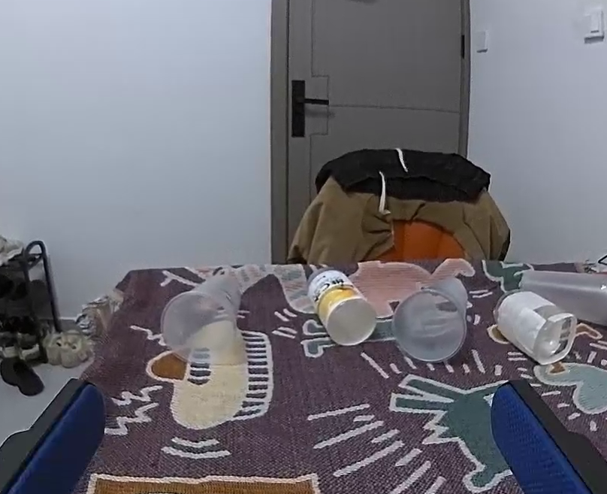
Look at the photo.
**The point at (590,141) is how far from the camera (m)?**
1.169 meters

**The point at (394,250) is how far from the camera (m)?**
1.324 meters

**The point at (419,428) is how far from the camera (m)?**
0.397 meters

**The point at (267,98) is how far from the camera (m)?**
1.811 meters

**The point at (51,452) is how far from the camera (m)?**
0.078 meters

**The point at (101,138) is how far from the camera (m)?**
1.743 meters

